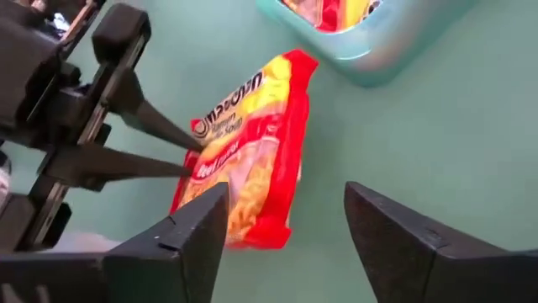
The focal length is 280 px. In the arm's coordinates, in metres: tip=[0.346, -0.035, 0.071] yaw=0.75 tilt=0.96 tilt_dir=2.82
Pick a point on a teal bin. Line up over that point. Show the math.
Teal bin: pixel (371, 50)
Where the gripper would land: (354, 227)
Offset right in the picture ≈ 0.035 m
Offset up in the picture ≈ 0.082 m
Picture right, in the arm's axes = (cos(yaw), sin(yaw)) = (cos(0.75), sin(0.75)) = (0.732, 0.682)
Picture up, in the arm's axes = (-sin(yaw), cos(yaw)) = (-0.682, 0.732)
Move = offset right · picture right + offset up · picture up = 0.035 · (0.732, 0.682) + 0.082 · (-0.682, 0.732) = (-0.030, 0.084) m
New position = tip + move = (0.346, -0.035) + (-0.030, 0.084) = (0.316, 0.049) m
Length of the move = √((-0.030)² + 0.084²) = 0.089 m
Lined up already (within 0.02 m)? 0.089 ≥ 0.02, so no
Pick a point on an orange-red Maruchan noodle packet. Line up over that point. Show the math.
Orange-red Maruchan noodle packet: pixel (249, 131)
Where the gripper would land: (354, 227)
Offset right in the picture ≈ -0.042 m
Offset up in the picture ≈ 0.054 m
Picture right, in the arm's axes = (cos(yaw), sin(yaw)) = (cos(0.75), sin(0.75)) = (0.732, 0.682)
Picture up, in the arm's axes = (-sin(yaw), cos(yaw)) = (-0.682, 0.732)
Move = offset right · picture right + offset up · picture up = -0.042 · (0.732, 0.682) + 0.054 · (-0.682, 0.732) = (-0.068, 0.011) m
New position = tip + move = (0.346, -0.035) + (-0.068, 0.011) = (0.278, -0.024) m
Length of the move = √((-0.068)² + 0.011²) = 0.069 m
Lined up already (within 0.02 m)? 0.069 ≥ 0.02, so no
